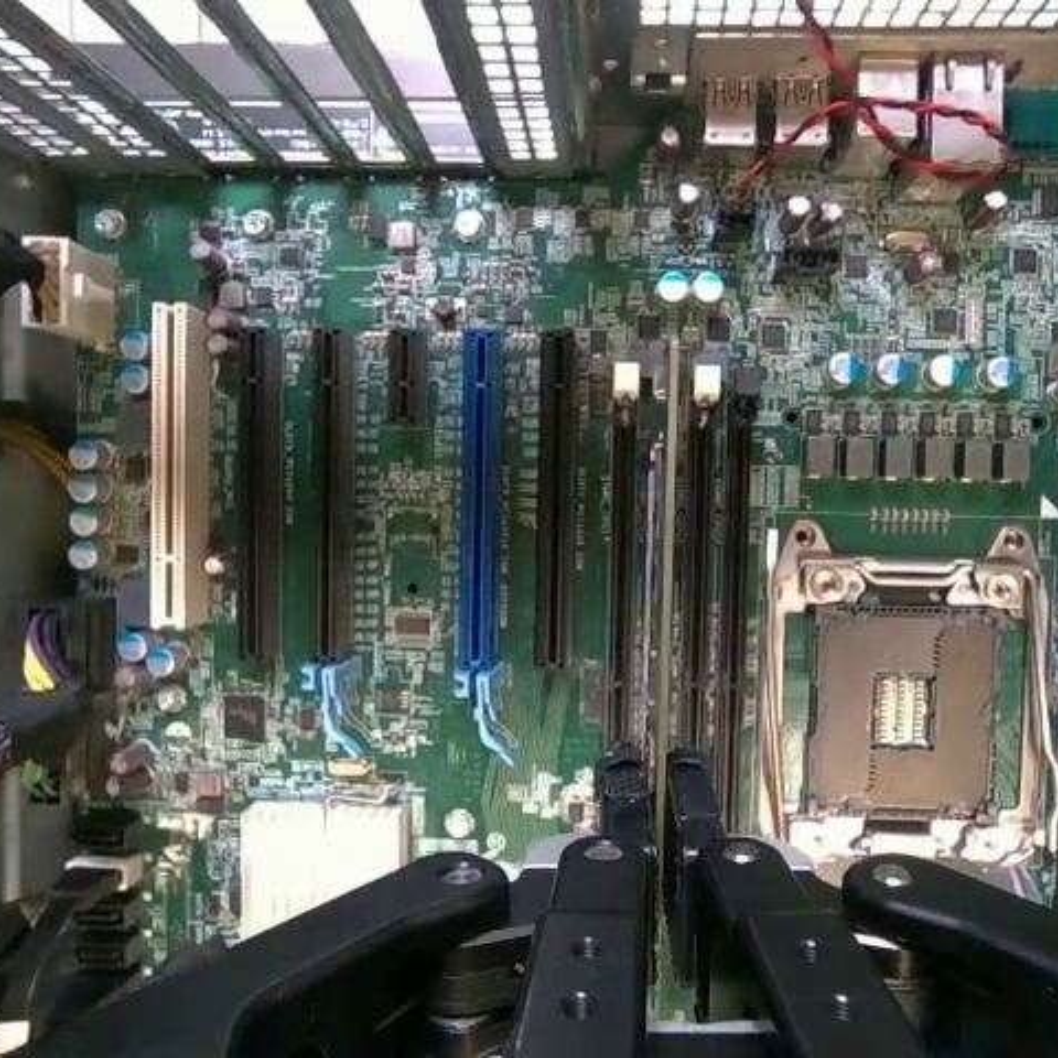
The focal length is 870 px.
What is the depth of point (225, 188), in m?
0.238
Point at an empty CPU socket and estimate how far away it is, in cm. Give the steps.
Location: (904, 706)
Edges: (900, 815), (906, 612)
Span in the image = √((906 - 900)² + (815 - 612)²) = 203 px
True span ≈ 5.6 cm
Depth = focal length × true span / span in the image = 870 × 5.6 / 203 = 24.0 cm
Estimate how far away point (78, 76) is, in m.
0.183
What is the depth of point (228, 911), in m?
0.247
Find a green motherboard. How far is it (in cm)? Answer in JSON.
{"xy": [411, 574], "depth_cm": 24.1}
